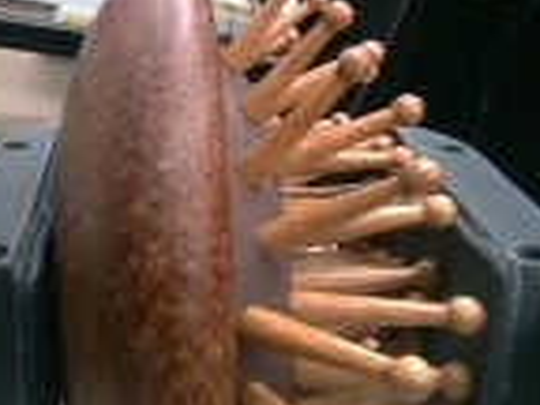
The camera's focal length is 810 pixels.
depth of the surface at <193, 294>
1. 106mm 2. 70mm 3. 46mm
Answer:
2
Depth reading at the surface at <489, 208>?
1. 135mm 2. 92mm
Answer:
2
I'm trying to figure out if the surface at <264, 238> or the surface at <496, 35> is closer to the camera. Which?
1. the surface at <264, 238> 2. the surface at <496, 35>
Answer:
1
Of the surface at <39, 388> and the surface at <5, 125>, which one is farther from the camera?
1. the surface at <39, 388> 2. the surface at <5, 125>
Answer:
2
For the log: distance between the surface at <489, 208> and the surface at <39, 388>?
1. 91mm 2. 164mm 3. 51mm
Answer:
3
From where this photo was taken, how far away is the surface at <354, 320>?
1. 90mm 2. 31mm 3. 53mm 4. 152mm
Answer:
1
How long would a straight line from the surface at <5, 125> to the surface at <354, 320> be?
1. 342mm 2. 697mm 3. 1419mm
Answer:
3
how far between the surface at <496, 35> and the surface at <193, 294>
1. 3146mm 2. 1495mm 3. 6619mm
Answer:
2
